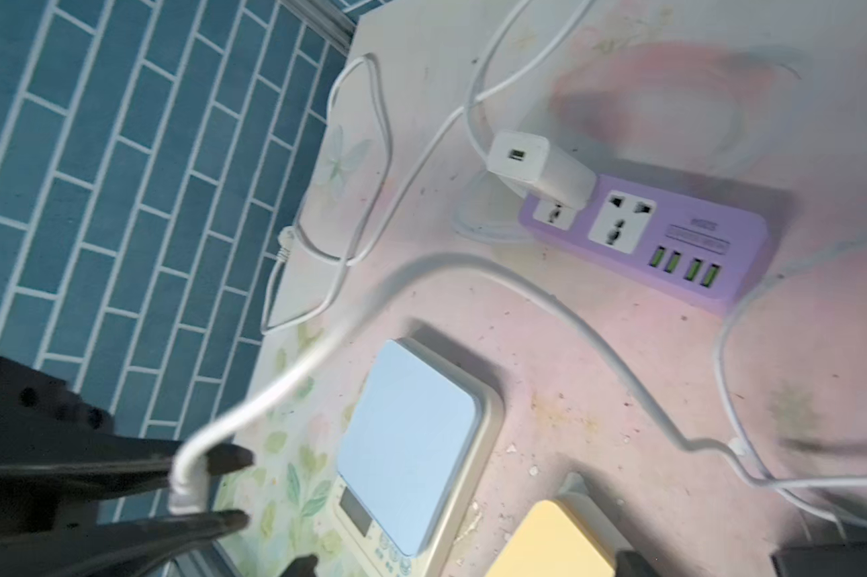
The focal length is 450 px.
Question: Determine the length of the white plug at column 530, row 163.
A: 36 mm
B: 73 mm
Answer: B

